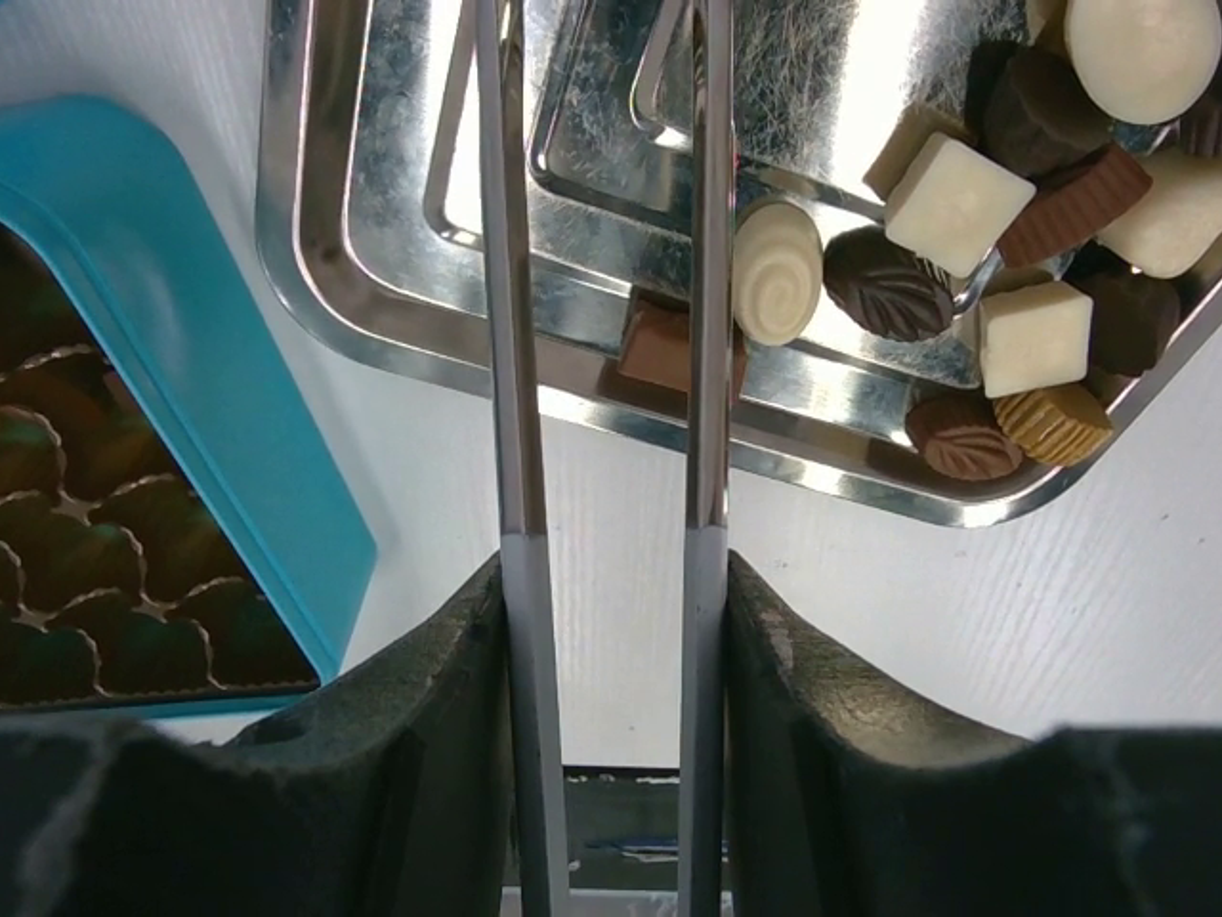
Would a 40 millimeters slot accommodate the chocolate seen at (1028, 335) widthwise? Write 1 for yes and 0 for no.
1

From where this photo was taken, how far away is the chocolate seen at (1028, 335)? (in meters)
0.223 meters.

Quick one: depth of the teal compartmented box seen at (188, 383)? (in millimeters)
207 millimeters.

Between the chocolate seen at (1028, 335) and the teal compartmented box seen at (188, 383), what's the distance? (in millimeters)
220 millimeters.

